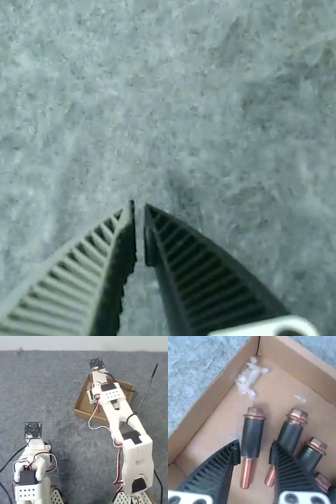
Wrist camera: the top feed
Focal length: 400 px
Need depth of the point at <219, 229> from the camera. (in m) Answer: Around 0.150 m.
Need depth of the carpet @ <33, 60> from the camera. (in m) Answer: Around 0.168 m.
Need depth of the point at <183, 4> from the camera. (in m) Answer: Around 0.172 m.
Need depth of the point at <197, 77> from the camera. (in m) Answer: Around 0.164 m.
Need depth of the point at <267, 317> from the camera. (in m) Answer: Around 0.084 m.
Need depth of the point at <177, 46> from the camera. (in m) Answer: Around 0.168 m.
